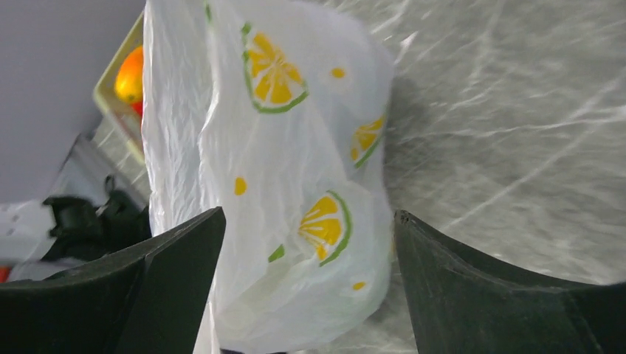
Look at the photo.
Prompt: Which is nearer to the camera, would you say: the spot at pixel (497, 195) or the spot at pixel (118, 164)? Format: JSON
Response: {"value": "spot at pixel (497, 195)"}

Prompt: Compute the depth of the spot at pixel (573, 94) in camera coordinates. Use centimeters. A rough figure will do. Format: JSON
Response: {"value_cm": 32}

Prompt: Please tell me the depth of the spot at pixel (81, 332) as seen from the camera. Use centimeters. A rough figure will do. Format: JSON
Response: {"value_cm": 6}

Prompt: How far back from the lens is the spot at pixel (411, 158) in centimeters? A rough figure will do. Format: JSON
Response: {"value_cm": 38}

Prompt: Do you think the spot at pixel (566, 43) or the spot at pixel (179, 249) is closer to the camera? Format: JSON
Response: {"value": "spot at pixel (179, 249)"}

